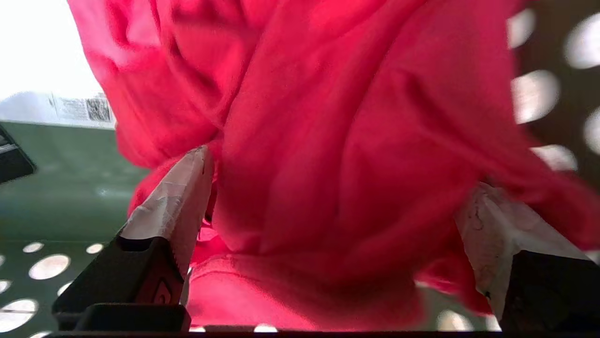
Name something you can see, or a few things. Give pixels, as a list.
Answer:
- red garment (337,141)

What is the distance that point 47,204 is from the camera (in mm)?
207
